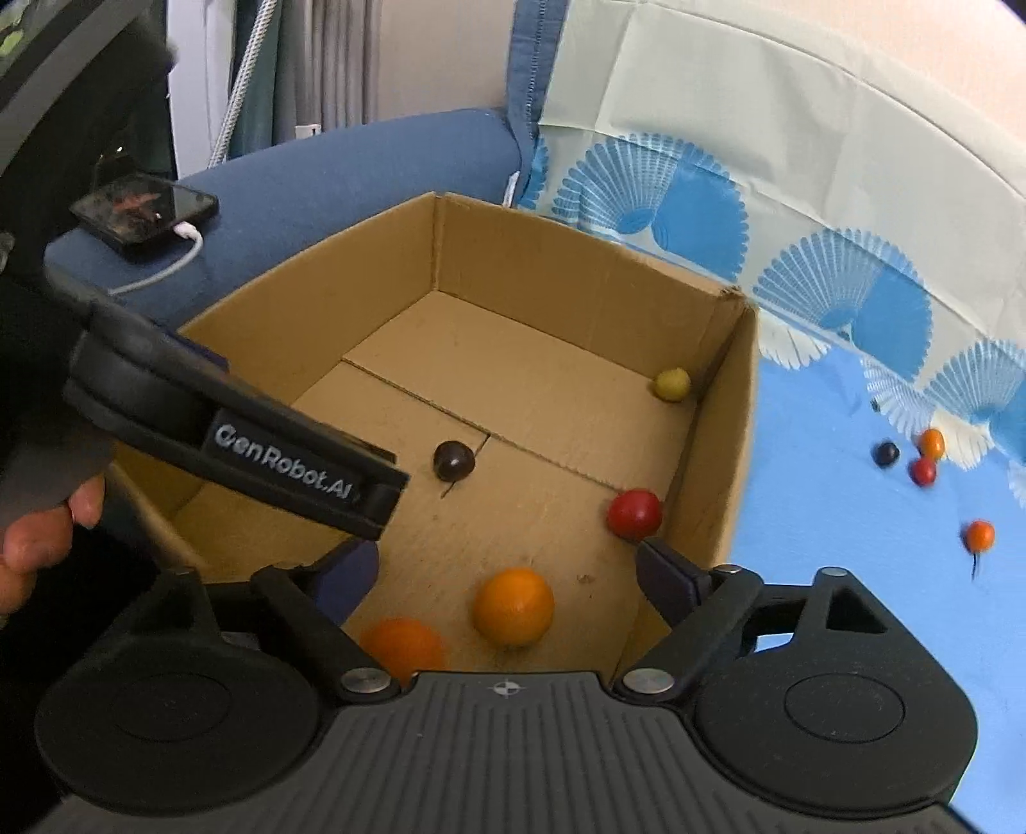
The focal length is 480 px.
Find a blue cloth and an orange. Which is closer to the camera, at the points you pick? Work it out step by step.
Blue cloth: at (290, 195), depth ≈ 31.8 cm
Orange: at (514, 606), depth ≈ 20.7 cm
Compare the depths: 20.7 < 31.8
Closer to the camera: orange
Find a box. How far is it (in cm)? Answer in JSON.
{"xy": [511, 334], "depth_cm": 40.6}
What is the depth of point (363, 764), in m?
0.041
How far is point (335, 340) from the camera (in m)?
0.342
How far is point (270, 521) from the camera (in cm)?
25.5
